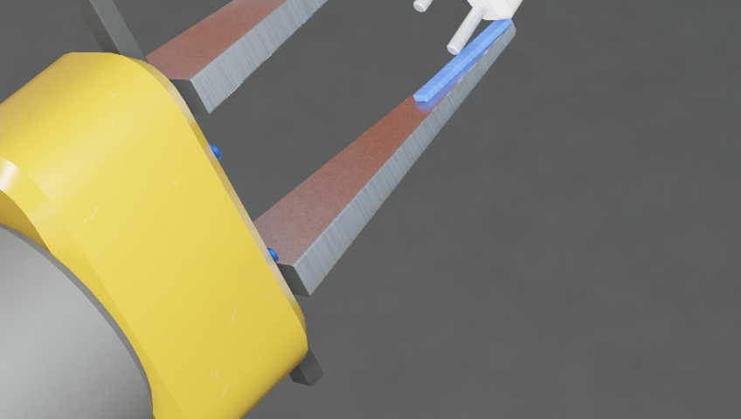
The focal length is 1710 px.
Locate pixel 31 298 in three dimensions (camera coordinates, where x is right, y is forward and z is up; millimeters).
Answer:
(-79, 400, -21)

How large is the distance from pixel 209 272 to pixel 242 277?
1.1cm

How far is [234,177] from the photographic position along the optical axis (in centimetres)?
185.9

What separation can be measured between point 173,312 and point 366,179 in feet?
0.273

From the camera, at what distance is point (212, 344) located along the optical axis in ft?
1.436

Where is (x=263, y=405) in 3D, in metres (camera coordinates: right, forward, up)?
(-0.105, 1.681, -0.192)

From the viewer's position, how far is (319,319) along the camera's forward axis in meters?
1.739

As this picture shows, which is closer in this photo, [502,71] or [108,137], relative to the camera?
[108,137]

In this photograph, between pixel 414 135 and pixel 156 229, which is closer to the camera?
pixel 156 229

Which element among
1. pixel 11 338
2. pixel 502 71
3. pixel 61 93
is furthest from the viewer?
pixel 502 71

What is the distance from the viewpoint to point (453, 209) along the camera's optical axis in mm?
1814

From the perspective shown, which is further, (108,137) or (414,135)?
(414,135)

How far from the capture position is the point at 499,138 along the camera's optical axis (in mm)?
1870

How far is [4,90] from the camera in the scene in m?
1.957

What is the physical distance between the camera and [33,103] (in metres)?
0.424

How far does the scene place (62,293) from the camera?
1.321 feet

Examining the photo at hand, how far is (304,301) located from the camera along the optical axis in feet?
5.753

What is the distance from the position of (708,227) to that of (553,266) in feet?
0.553

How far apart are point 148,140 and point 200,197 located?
0.022 metres

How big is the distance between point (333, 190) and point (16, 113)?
4.08 inches

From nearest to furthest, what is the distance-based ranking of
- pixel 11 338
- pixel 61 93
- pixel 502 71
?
pixel 11 338 → pixel 61 93 → pixel 502 71

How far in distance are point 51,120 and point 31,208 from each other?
23mm

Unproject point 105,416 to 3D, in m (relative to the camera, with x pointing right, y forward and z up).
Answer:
(-0.063, 0.408, -0.049)
